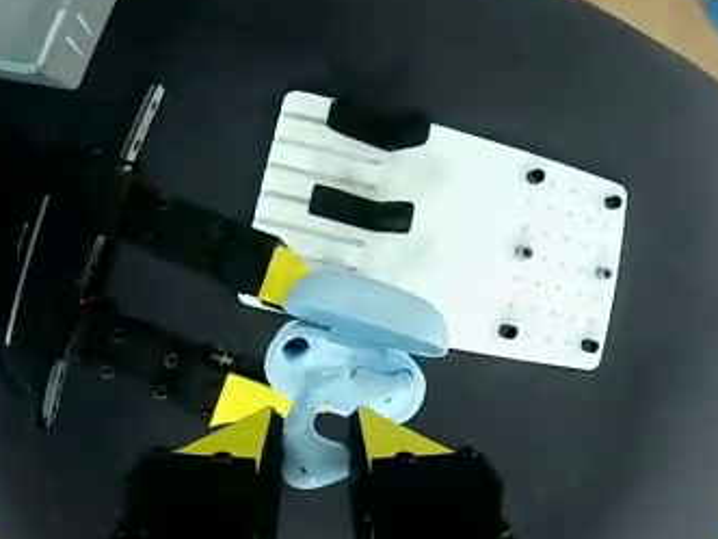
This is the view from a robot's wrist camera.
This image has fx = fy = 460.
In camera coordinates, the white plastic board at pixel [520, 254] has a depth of 32 centimeters.
